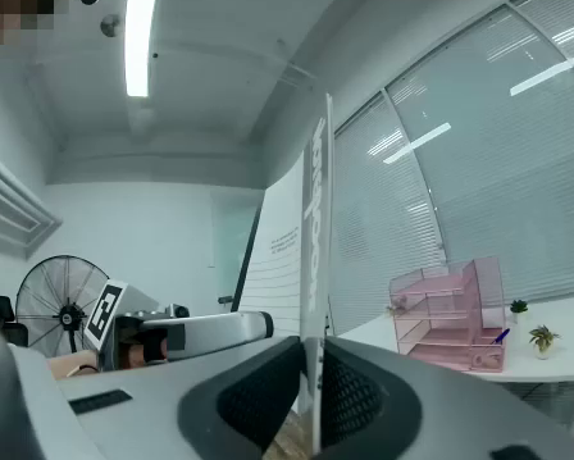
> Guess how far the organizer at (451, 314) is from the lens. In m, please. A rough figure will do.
0.47
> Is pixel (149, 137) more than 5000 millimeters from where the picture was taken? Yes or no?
no
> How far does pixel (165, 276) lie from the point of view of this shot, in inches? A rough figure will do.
77
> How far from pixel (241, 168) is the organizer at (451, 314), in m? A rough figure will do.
2.78
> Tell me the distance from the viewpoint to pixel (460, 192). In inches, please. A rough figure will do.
30
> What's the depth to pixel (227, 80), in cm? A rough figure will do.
193
